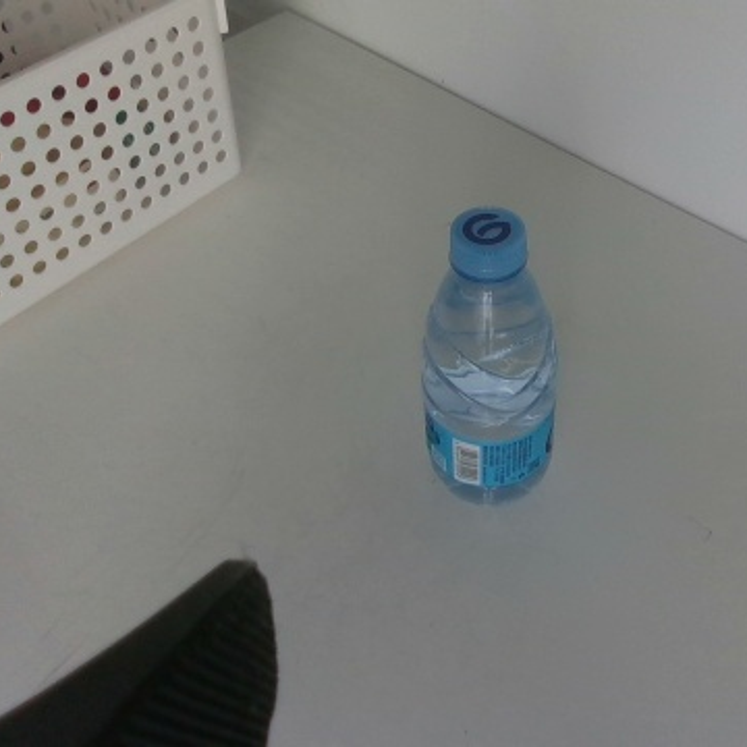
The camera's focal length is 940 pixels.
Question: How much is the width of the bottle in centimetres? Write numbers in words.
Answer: Six centimetres

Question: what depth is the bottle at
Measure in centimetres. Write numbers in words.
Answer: Forty centimetres

